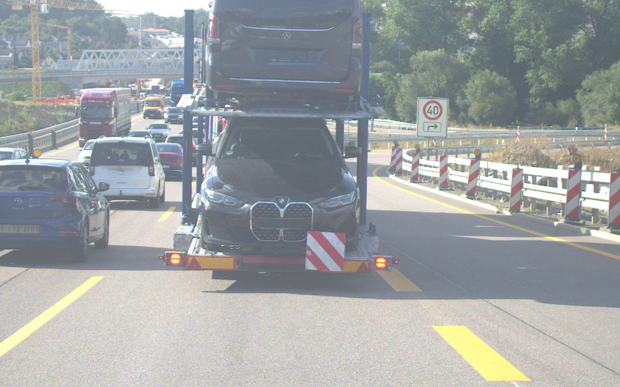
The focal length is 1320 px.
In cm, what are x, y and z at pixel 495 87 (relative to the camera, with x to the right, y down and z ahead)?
(743, -422, 5280)

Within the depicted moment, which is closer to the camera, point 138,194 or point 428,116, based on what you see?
point 138,194

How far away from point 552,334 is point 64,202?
8.15 meters

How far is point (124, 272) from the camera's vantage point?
1688 cm

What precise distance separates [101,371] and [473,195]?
3099 cm

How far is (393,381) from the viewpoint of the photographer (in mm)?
9163

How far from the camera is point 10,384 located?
8.88 meters

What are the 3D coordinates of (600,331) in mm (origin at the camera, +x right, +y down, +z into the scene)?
(2575, 1215, 11708)

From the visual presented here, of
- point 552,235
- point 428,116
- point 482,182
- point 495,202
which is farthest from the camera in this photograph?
point 428,116

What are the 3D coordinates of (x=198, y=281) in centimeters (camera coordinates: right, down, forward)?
(-135, 106, 1609)

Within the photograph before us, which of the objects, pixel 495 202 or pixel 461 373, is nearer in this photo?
pixel 461 373

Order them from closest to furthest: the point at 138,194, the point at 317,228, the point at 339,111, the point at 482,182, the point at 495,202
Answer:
the point at 317,228, the point at 339,111, the point at 138,194, the point at 495,202, the point at 482,182

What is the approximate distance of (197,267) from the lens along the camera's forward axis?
1440cm

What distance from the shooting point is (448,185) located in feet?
152

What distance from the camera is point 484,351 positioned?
10471mm

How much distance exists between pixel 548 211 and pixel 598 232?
841 centimetres

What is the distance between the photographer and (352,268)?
47.5 ft

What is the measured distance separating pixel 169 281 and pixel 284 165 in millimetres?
2186

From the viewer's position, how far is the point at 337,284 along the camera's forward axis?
15213 mm

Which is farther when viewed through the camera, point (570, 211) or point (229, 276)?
point (570, 211)

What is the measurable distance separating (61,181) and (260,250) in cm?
327

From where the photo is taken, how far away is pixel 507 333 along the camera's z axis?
37.7ft

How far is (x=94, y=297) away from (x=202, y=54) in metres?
4.83
